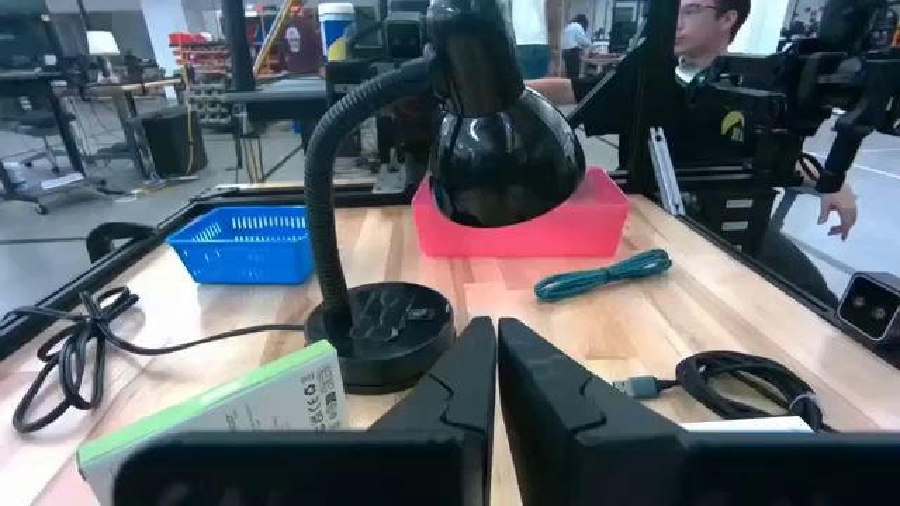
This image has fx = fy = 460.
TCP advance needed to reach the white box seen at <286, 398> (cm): 11
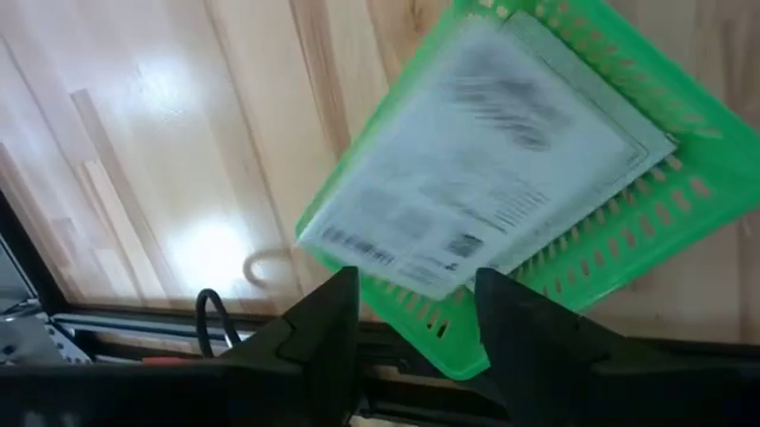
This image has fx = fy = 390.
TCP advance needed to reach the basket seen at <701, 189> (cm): 4
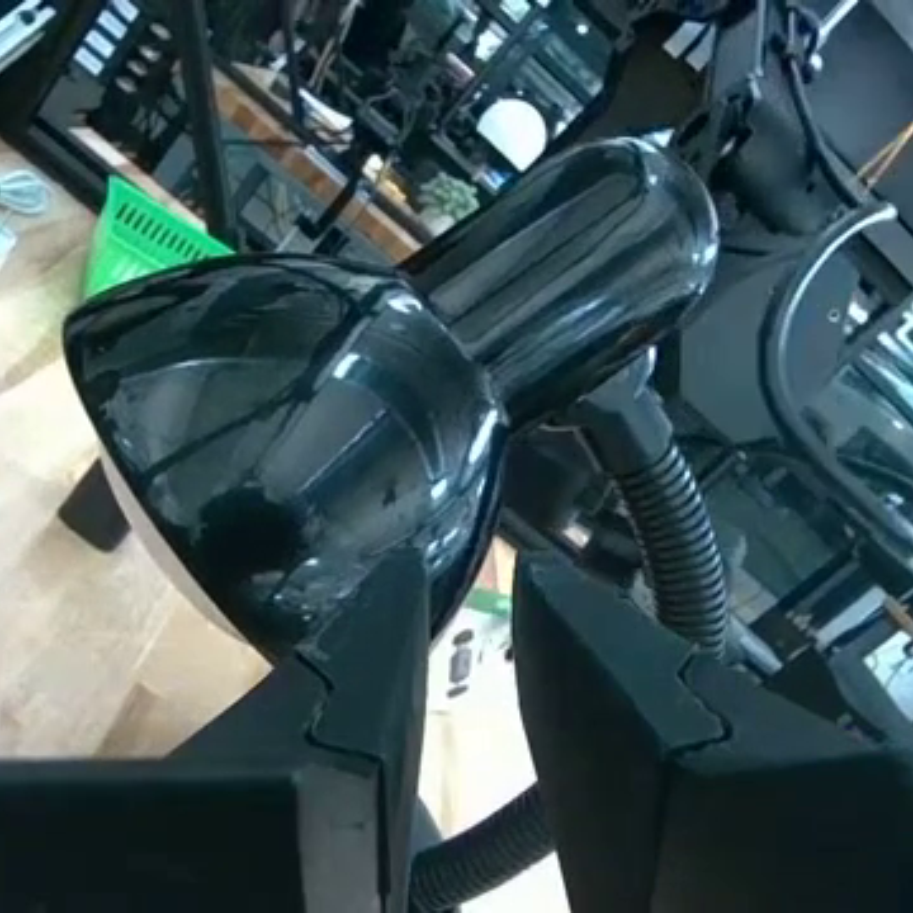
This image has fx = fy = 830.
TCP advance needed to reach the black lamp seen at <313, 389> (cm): 9
